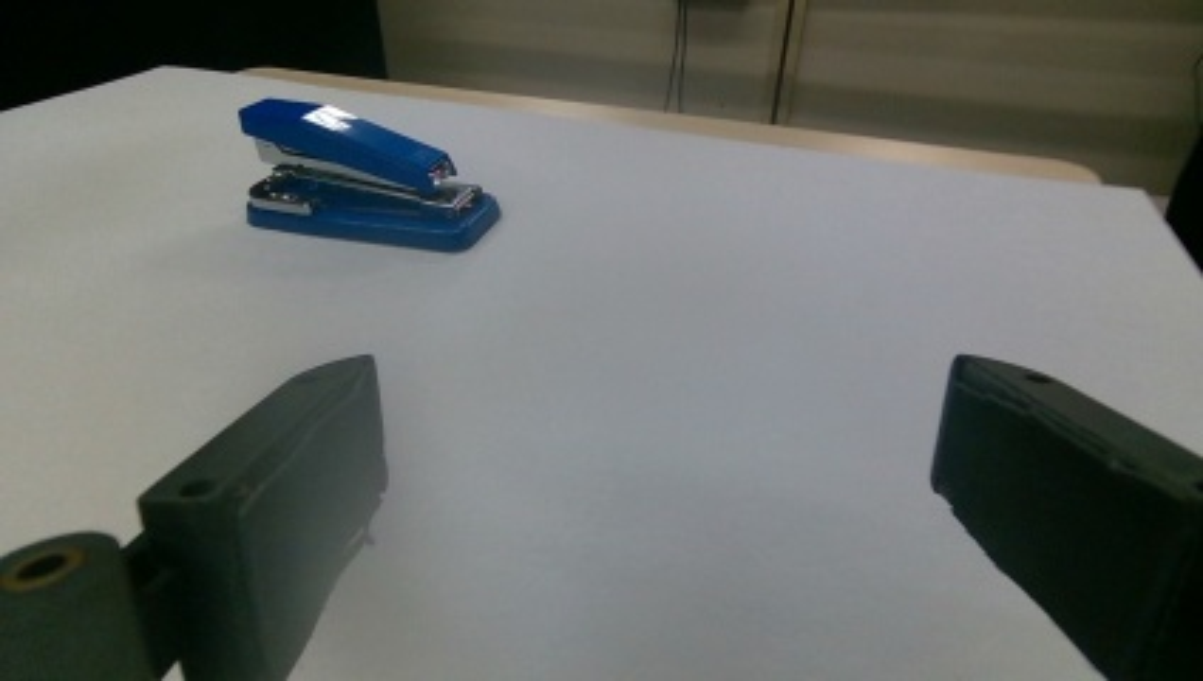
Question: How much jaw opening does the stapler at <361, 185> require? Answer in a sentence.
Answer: The real-world width of the stapler at <361, 185> is close to 60 millimetres.

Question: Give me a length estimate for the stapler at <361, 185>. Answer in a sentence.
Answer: The actual length of the stapler at <361, 185> is close to 120 millimetres.

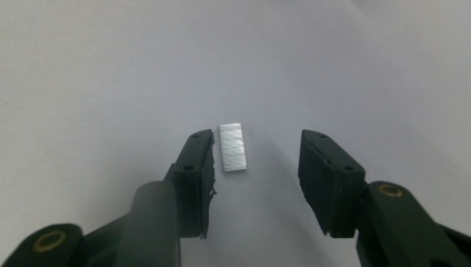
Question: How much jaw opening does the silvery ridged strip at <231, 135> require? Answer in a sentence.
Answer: The real-world width of the silvery ridged strip at <231, 135> is close to 12 millimetres.

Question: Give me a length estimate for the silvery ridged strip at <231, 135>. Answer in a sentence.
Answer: The actual length of the silvery ridged strip at <231, 135> is close to 25 millimetres.

